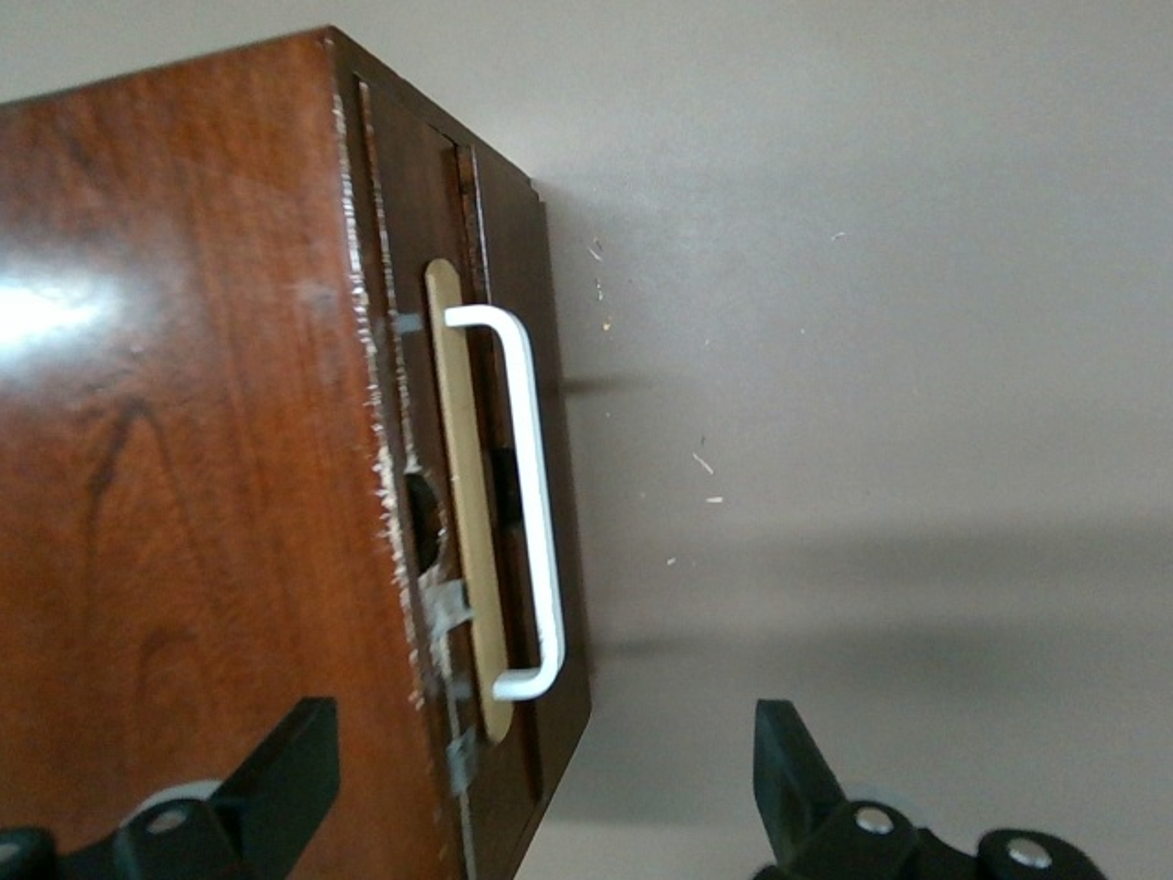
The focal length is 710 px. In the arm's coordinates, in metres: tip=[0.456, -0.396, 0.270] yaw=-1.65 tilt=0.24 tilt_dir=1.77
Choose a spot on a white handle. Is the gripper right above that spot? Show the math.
White handle: at (515, 686)
Where the gripper would land: (680, 479)
Error right in the image ~ -0.051 m
Error up in the image ~ -0.056 m
Image right, in the arm's axes = (cos(yaw), sin(yaw)) = (cos(-1.65), sin(-1.65)) = (-0.079, -0.997)
Image up, in the arm's axes = (-sin(yaw), cos(yaw)) = (0.997, -0.079)
Move = error right * image right + error up * image up = -0.051 * (-0.079, -0.997) + (-0.056) * (0.997, -0.079) = (-0.052, 0.055) m
New position = tip + move = (0.456, -0.396) + (-0.052, 0.055) = (0.404, -0.341) m
Length of the move = sqrt((-0.052)**2 + 0.055**2) = 0.076 m
Lined up (within 0.02 m)? 0.076 >= 0.02, so no
